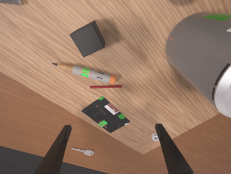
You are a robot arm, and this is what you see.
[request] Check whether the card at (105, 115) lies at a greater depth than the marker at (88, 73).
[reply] yes
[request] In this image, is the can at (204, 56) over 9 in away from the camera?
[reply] no
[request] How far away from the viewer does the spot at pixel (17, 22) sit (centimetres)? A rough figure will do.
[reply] 16 cm
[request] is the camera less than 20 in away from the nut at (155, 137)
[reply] yes
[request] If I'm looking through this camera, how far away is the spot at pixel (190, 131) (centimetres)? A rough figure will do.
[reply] 29 cm
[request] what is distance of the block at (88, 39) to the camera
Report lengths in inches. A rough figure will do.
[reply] 6 in
